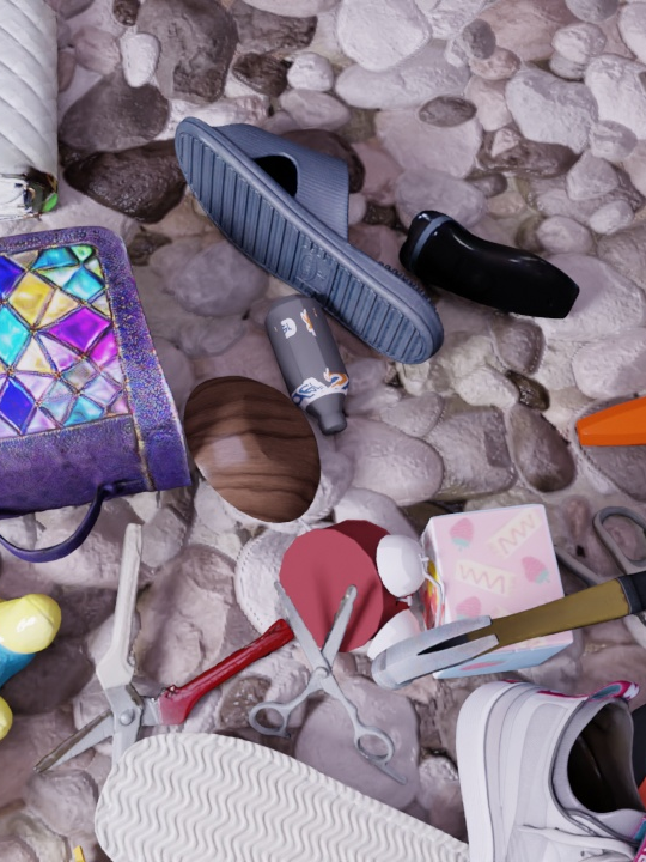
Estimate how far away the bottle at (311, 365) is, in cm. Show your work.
Edges: (285, 296), (336, 433)
Physical size across the view ≈ 11.0 cm
Size in the image = sqrt((336 - 285)^2 + (433 - 296)^2) = 146 px
Focal length ≈ 1100 px
Distance from the camera = focal length * physical size / size in the image = 1100 * 11.0 / 146 = 82.9 cm
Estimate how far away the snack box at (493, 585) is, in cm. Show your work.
Edges: (479, 510), (506, 671)
Physical size across the view ≈ 11.1 cm
Size in the image = sqrt((506 - 479)^2 + (671 - 510)^2) = 163 px
Distance from the camera = focal length * physical size / size in the image = 1100 * 11.1 / 163 = 74.9 cm
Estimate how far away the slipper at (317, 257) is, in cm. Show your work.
Edges: (175, 134), (443, 328)
Physical size across the view ≈ 25.6 cm
Size in the image = sqrt((443 - 175)^2 + (328 - 134)^2) = 331 px
Distance from the camera = focal length * physical size / size in the image = 1100 * 25.6 / 331 = 85.1 cm
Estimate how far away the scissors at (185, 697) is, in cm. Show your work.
Edges: (136, 524), (41, 772)
Physical size across the view ≈ 18.2 cm
Size in the image = sqrt((136 - 41)^2 + (772 - 524)^2) = 266 px
Distance from the camera = focal length * physical size / size in the image = 1100 * 18.2 / 266 = 75.3 cm
